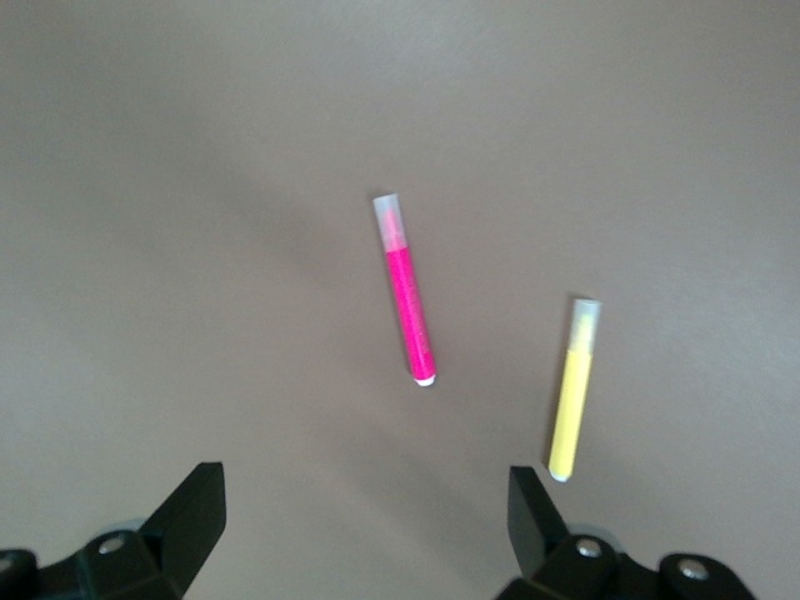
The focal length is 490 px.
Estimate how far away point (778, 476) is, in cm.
33.6
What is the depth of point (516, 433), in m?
0.35
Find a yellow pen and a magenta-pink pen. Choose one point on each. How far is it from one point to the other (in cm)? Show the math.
Yellow pen: at (588, 309), depth: about 31.6 cm
Magenta-pink pen: at (388, 206), depth: about 31.4 cm
Offset across the image: about 14.7 cm
Depth offset = 31.6 - 31.4 = 0.2 cm
Distance = sqrt(offset across the image^2 + depth offset^2) = sqrt(14.7^2 + 0.2^2) = 14.7 cm
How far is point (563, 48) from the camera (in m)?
0.29
